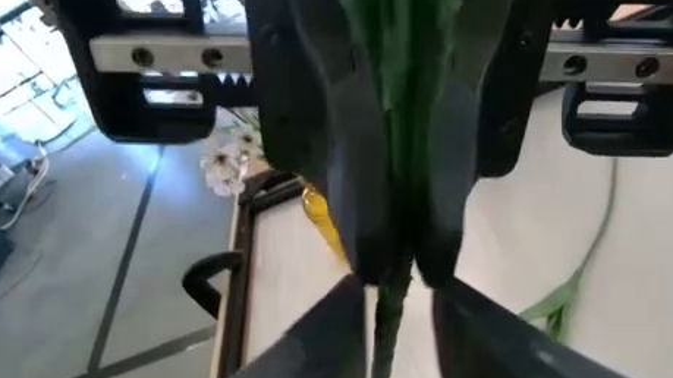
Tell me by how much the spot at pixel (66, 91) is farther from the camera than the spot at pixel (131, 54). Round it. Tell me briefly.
The spot at pixel (66, 91) is 14 feet farther back.

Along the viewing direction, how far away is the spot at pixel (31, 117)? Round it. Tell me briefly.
The depth is 14 feet.

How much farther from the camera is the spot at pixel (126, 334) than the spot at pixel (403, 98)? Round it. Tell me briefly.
Roughly 6 feet farther from the camera.

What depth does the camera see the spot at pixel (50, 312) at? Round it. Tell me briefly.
8 feet from the camera.

